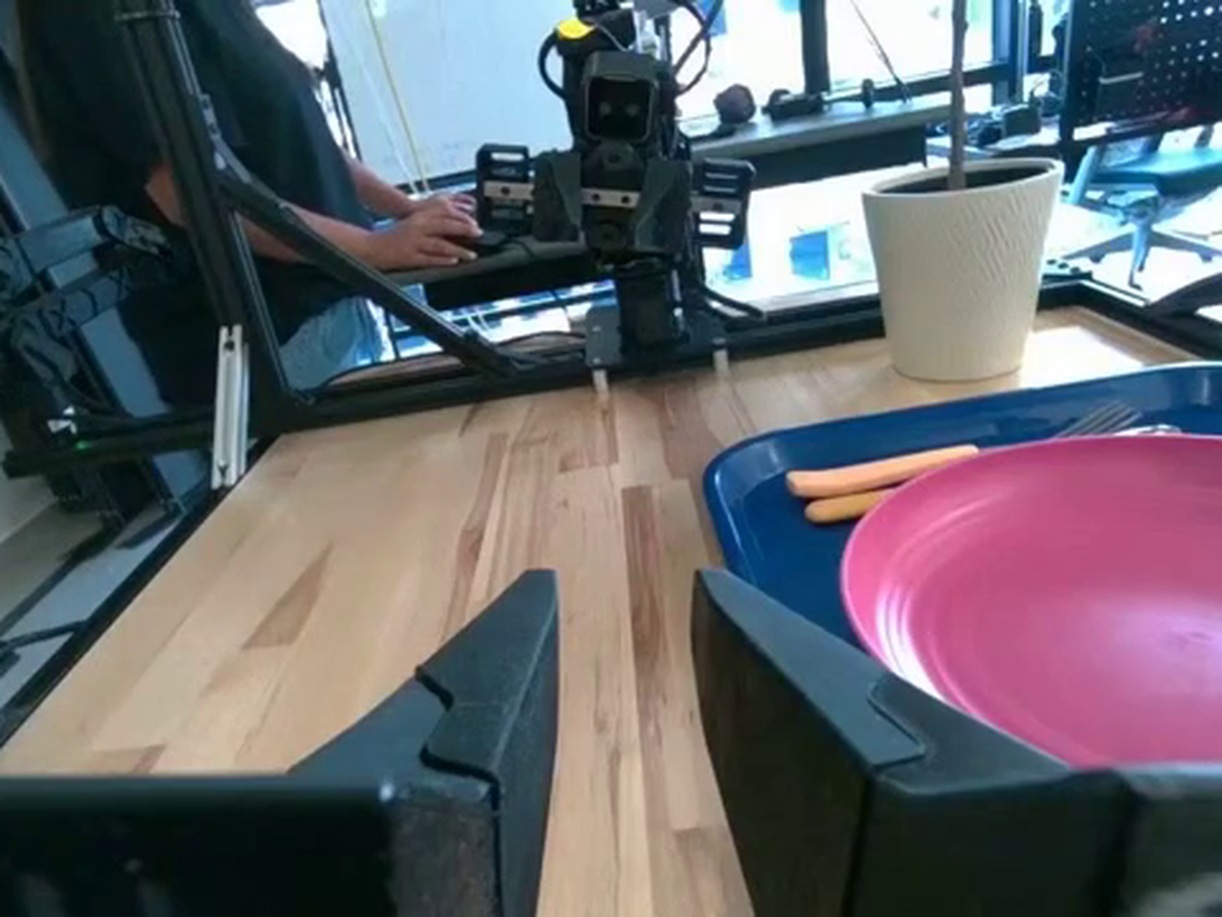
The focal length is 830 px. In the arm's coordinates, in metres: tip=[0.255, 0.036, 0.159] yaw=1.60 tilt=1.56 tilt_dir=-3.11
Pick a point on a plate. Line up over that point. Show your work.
Plate: pixel (1103, 582)
Spot straight below the gripper: below the picture
Offset right in the picture ≈ 0.201 m
Offset up in the picture ≈ 0.216 m
Picture right, in the arm's axes = (cos(yaw), sin(yaw)) = (cos(1.60), sin(1.60)) = (-0.029, 1.000)
Picture up, in the arm's axes = (-sin(yaw), cos(yaw)) = (-1.000, -0.029)
Move = offset right * picture right + offset up * picture up = 0.201 * (-0.029, 1.000) + 0.216 * (-1.000, -0.029) = (-0.222, 0.195) m
Goal = tip + move = (0.255, 0.036) + (-0.222, 0.195) = (0.033, 0.231) m
Length of the move = sqrt((-0.222)^2 + 0.195^2) = 0.295 m
Lined up to begin with (within 0.02 m)? 0.295 >= 0.02, so no
